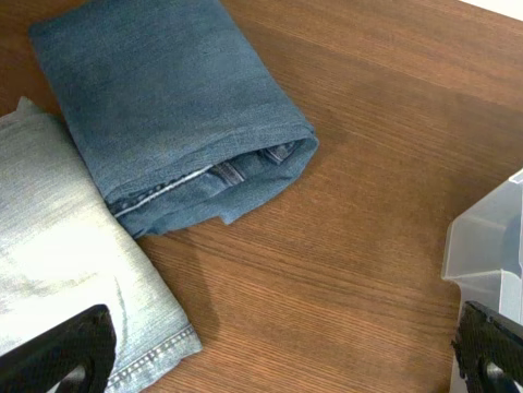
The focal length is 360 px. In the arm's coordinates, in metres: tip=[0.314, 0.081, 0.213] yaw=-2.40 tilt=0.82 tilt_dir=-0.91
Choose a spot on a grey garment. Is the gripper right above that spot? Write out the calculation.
Grey garment: pixel (194, 138)
Going straight down, the gripper lands at: (262, 329)
Gap right in the picture ≈ -0.063 m
Gap up in the picture ≈ 0.146 m
Picture right, in the arm's axes = (cos(yaw), sin(yaw)) = (cos(-2.40), sin(-2.40)) = (-0.737, -0.675)
Picture up, in the arm's axes = (-sin(yaw), cos(yaw)) = (0.675, -0.737)
Move = gap right * picture right + gap up * picture up = -0.063 * (-0.737, -0.675) + 0.146 * (0.675, -0.737) = (0.145, -0.065) m
Target = tip + move = (0.314, 0.081) + (0.145, -0.065) = (0.459, 0.016) m
Length of the move = sqrt(0.145^2 + (-0.065)^2) = 0.159 m
Lined up (within 0.02 m)? 0.159 >= 0.02, so no
